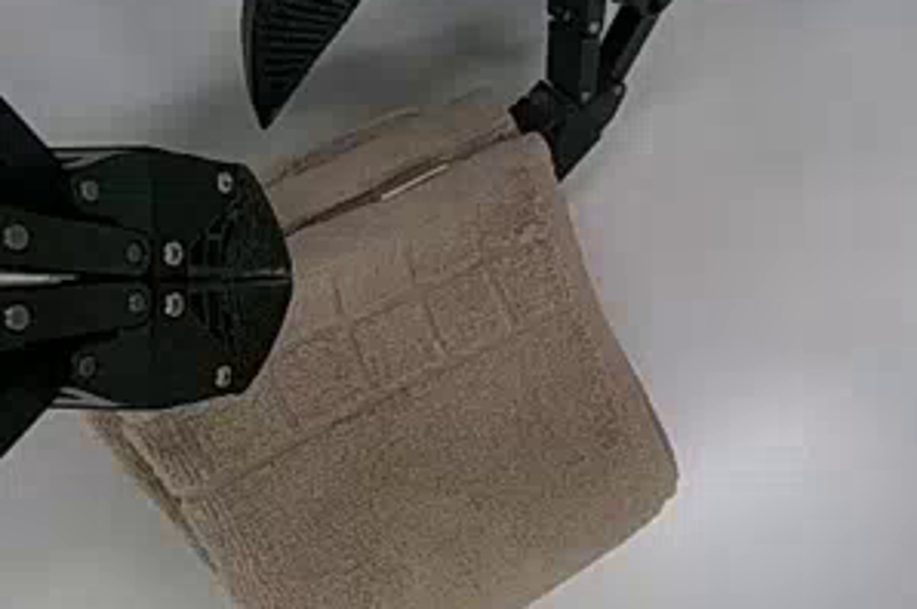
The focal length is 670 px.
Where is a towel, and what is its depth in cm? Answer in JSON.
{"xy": [435, 459], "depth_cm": 25.4}
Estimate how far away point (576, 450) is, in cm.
27.8
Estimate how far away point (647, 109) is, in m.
0.32
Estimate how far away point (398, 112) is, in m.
0.28
